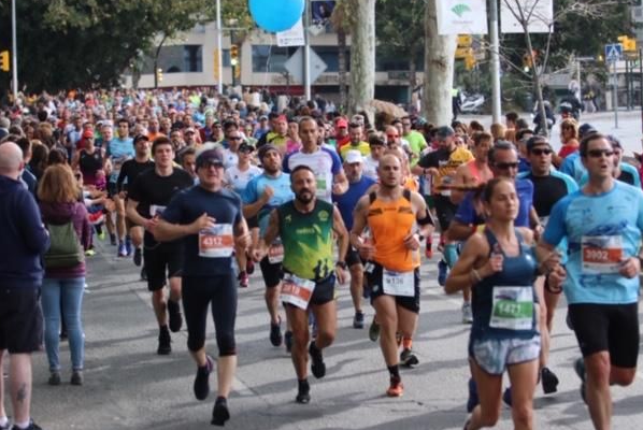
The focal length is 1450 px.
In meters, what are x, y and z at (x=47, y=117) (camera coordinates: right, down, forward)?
(-5.70, -2.03, 30.25)

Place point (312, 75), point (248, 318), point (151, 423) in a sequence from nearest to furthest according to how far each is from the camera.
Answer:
point (151, 423)
point (248, 318)
point (312, 75)

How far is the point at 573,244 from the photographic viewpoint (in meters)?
8.44

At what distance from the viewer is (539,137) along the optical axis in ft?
35.3

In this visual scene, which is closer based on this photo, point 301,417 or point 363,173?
point 301,417

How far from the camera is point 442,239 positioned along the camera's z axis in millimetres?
16043

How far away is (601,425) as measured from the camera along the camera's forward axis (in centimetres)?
810

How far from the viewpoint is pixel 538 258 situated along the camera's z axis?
793 cm

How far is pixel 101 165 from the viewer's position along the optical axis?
2053 cm

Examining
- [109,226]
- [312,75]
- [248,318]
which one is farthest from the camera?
[312,75]

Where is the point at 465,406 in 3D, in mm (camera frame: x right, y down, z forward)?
(981, 1311, 9910)

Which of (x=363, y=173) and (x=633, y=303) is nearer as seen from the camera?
(x=633, y=303)

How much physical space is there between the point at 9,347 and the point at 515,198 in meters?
3.39

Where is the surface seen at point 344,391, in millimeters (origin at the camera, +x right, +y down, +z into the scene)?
(169, 1289, 10577)

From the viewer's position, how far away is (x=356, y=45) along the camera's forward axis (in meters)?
33.8

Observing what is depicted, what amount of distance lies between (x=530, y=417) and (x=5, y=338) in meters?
3.48

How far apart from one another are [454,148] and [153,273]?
4.62 metres

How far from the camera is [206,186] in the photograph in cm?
995

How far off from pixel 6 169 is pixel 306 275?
2304 mm

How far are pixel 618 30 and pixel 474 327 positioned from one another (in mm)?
59390

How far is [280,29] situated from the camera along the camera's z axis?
22848mm

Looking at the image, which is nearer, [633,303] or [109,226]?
[633,303]

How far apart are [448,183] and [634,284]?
6831 mm
